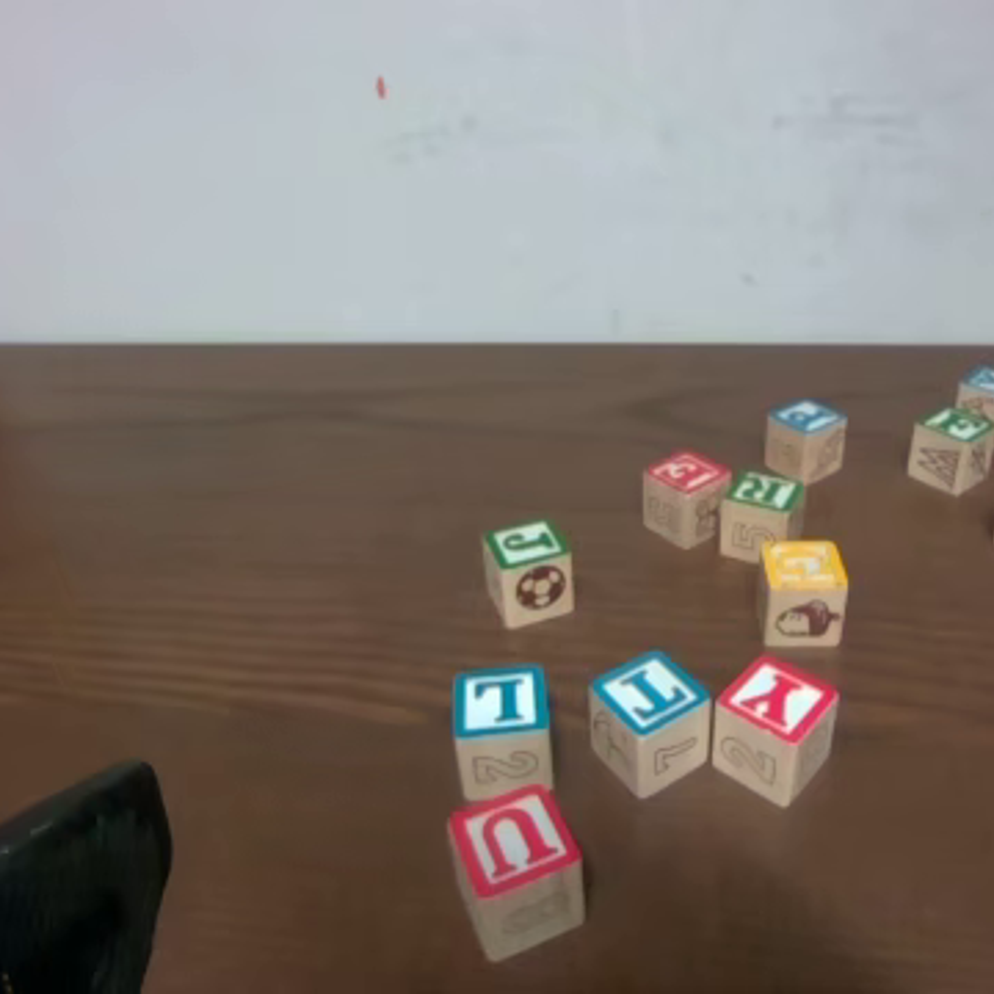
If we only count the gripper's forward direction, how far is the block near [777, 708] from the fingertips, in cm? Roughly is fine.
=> 16 cm.
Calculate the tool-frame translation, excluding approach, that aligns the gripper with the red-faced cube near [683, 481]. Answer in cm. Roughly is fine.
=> Right 4 cm, down 10 cm.
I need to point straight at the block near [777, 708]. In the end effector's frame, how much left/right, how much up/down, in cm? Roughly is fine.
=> Right 6 cm, down 11 cm.
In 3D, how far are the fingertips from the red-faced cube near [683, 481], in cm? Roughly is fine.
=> 31 cm.
